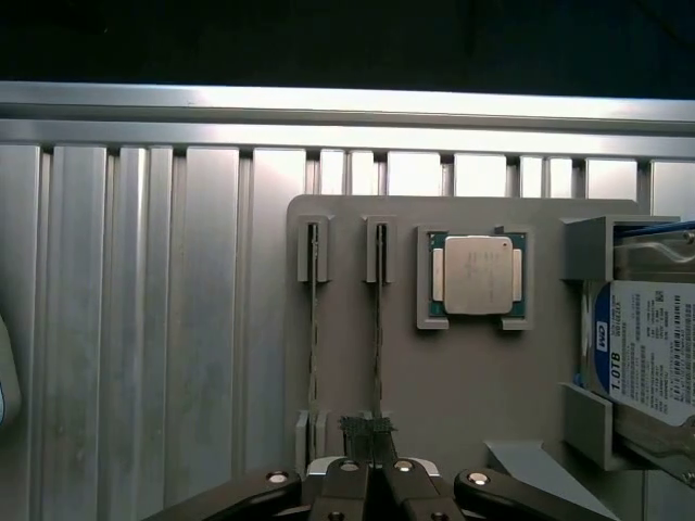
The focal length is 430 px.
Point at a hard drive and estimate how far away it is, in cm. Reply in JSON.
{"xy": [637, 325], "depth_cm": 19.3}
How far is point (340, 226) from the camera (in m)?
0.25
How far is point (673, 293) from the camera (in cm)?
17.3
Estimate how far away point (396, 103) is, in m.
0.26
